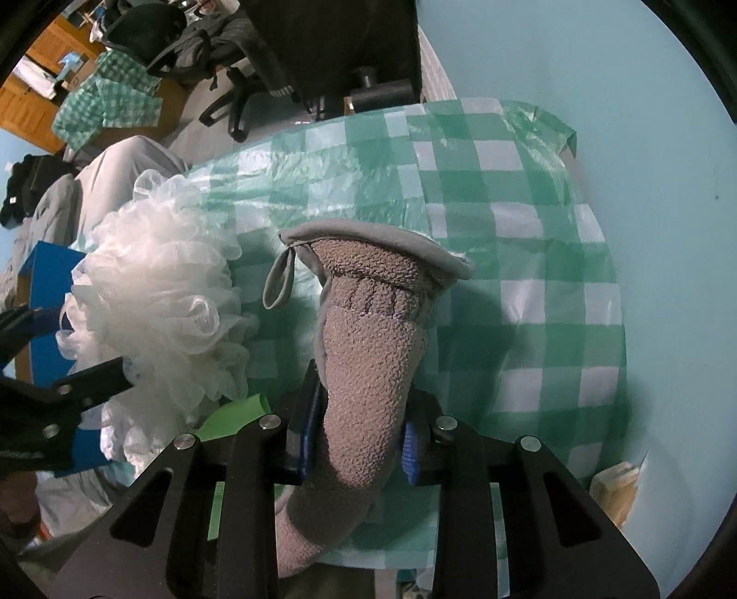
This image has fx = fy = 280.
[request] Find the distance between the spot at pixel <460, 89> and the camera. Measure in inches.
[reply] 17.5 inches.
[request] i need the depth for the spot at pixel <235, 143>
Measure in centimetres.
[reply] 112.3 centimetres.
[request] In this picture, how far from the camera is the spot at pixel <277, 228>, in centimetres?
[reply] 22.7 centimetres.
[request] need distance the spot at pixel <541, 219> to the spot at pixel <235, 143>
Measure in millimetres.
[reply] 1367 millimetres.
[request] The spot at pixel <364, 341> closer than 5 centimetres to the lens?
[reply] Nope.
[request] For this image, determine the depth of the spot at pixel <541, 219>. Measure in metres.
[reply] 0.181 metres.
